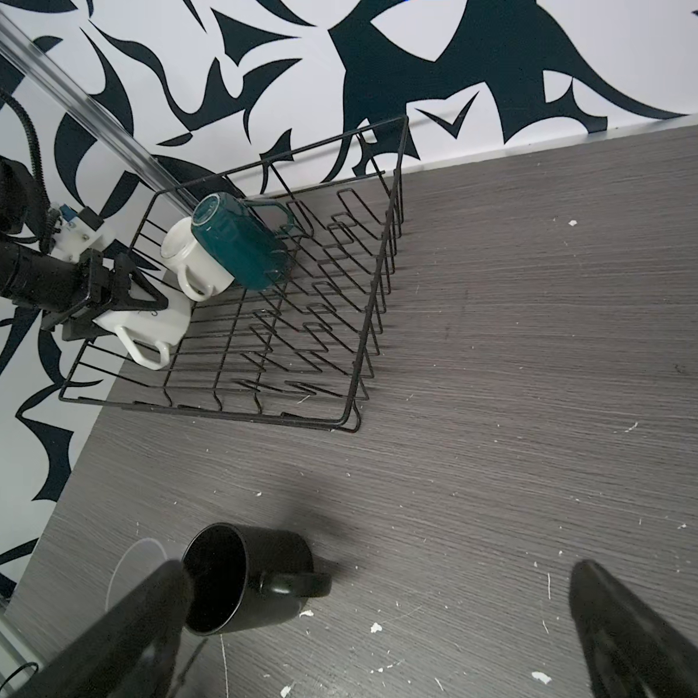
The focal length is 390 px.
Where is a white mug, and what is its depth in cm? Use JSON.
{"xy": [204, 279], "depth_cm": 56.5}
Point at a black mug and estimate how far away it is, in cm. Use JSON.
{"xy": [248, 566], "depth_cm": 32.0}
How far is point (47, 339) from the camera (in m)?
0.645
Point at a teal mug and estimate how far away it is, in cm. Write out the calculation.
Location: (239, 242)
Endpoints: (191, 229), (286, 250)
Size in the image = √((286 − 191)² + (250 − 229)²) = 97 px
Actual size ≈ 12.0 cm
Depth = focal length × actual size / size in the image = 390 × 12.0 / 97 = 48.2 cm
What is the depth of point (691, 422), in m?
0.310
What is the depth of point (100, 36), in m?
0.569
